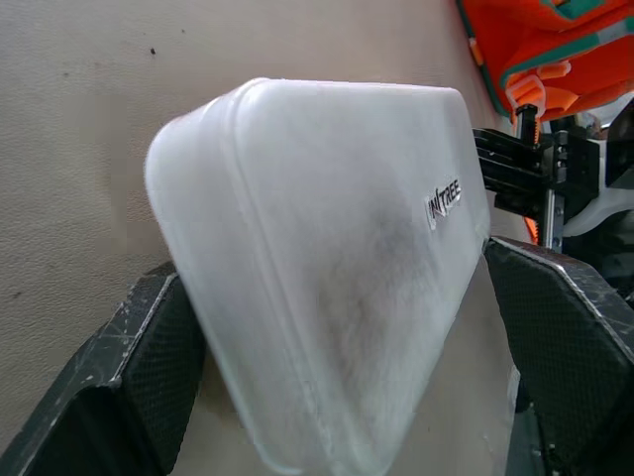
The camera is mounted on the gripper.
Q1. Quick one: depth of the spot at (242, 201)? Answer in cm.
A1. 6.2

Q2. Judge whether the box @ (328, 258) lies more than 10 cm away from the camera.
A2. Nope.

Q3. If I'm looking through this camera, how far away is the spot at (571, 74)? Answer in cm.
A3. 35.0

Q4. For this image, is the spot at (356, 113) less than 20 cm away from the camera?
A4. Yep.

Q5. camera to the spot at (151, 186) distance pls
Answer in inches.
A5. 2.8

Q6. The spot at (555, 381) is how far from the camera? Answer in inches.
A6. 2.8

